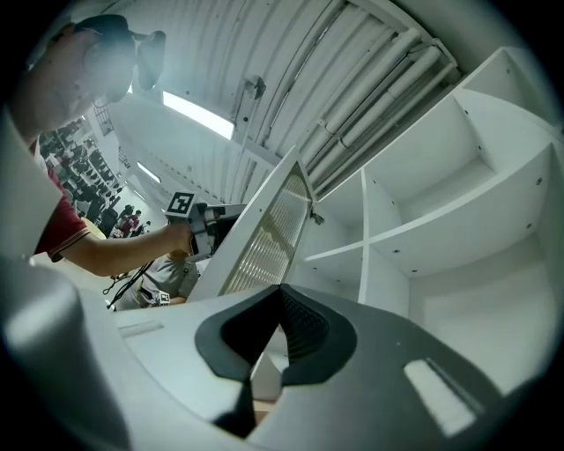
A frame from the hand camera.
I'd like the distance from the camera to the surface at x=218, y=133. Report lengths in cm. No need to be exact.
Answer: From the lens, the surface at x=218, y=133 is about 120 cm away.
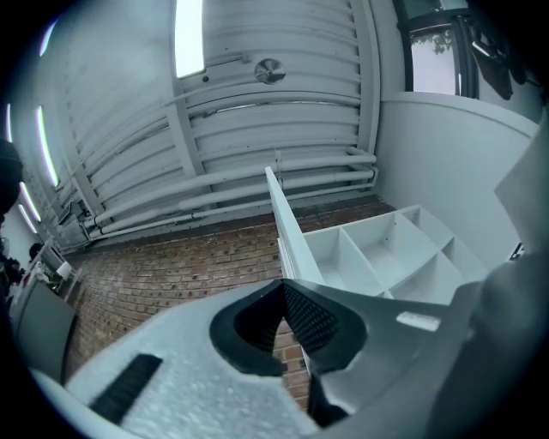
I'd like the distance from the camera to the surface at x=339, y=111. Report lengths in cm. No need to be exact.
Answer: From the lens, the surface at x=339, y=111 is about 107 cm away.
